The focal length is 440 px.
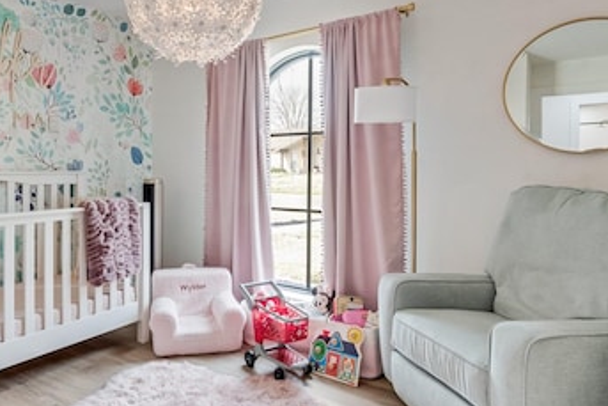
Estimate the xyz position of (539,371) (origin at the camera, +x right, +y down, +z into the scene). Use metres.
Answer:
(0.69, 0.51, 1.59)

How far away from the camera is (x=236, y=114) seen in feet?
10.1

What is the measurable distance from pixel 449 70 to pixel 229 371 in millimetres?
2050

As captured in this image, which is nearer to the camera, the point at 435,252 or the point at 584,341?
the point at 584,341

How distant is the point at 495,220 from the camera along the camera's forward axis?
8.49ft

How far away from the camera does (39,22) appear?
2.65 meters

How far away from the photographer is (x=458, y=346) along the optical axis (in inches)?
72.5

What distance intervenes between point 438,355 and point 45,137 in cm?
268

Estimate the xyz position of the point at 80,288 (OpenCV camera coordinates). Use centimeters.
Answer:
(-126, 48, 230)

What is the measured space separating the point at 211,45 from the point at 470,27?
1.65 metres

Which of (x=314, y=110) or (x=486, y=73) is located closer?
(x=486, y=73)

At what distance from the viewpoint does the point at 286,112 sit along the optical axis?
132 inches

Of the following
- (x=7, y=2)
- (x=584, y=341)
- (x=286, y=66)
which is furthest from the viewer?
(x=286, y=66)

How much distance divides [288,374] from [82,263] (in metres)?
1.26

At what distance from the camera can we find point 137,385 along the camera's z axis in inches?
83.1

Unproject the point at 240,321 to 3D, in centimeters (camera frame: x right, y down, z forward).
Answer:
(-41, 71, 269)

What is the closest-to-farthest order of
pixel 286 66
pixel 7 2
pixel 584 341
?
pixel 584 341, pixel 7 2, pixel 286 66

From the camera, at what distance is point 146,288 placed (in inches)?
105

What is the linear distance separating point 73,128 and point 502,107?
2.73 meters

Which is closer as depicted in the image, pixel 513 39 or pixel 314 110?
pixel 513 39

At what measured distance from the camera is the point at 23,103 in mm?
2604

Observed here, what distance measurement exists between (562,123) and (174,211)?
103 inches

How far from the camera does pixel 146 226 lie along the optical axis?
8.69ft
